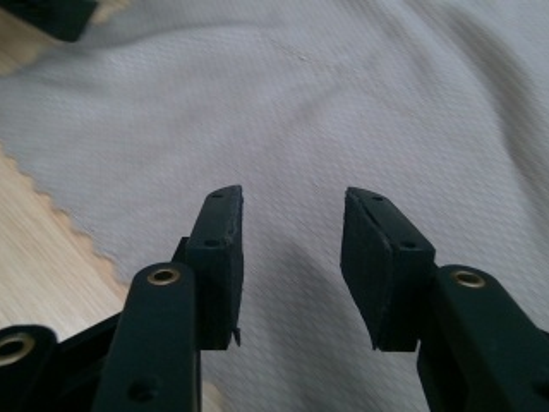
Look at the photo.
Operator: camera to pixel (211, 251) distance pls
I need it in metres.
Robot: 0.07 metres
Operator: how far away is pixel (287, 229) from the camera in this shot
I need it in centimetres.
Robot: 13 centimetres
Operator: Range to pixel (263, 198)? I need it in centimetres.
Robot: 14 centimetres
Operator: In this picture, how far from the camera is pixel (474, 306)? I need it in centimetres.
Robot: 6 centimetres
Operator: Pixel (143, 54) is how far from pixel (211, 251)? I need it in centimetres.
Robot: 15 centimetres
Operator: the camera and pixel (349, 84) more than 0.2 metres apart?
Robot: no
